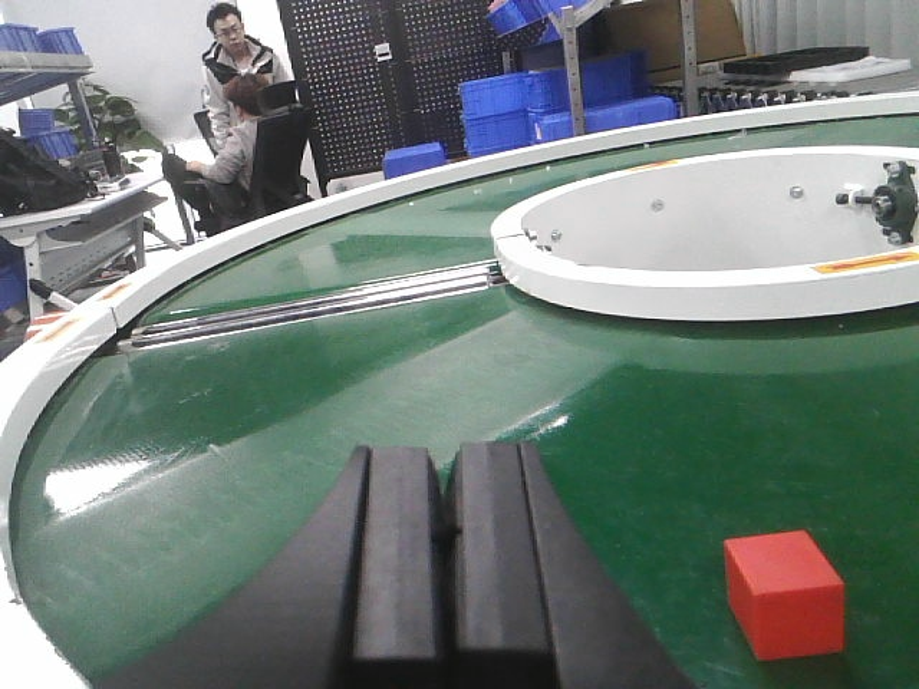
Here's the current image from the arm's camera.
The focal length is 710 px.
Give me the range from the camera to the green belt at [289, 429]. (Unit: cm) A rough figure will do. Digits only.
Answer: 57
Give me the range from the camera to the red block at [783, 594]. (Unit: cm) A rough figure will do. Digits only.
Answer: 28
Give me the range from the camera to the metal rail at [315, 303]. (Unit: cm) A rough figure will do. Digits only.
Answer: 89
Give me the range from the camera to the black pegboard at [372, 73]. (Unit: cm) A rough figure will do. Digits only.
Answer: 446
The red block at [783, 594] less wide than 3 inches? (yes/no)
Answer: yes
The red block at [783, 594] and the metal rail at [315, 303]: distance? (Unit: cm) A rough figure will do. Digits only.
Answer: 69
